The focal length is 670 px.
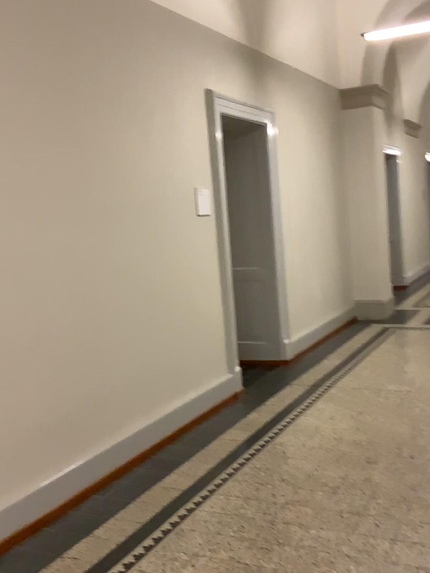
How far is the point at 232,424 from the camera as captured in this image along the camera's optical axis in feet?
15.8

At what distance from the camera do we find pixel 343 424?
4576mm

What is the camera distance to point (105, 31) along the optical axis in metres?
4.22

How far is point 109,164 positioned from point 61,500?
6.55ft

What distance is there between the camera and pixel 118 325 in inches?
169

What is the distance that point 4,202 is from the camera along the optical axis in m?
3.41

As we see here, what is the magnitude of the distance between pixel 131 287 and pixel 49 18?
169cm

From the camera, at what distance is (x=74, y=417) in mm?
3886

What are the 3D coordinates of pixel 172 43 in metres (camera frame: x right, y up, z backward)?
(-0.31, 1.80, -4.96)

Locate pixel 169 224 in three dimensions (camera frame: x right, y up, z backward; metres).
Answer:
(-0.33, 0.45, -4.84)

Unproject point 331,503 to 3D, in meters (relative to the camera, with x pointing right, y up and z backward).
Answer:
(0.59, -1.09, -3.41)

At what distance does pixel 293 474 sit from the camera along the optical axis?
3804mm

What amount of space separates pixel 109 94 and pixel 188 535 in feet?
8.69

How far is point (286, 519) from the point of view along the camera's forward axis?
328 centimetres

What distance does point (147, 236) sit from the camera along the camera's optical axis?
15.0 feet
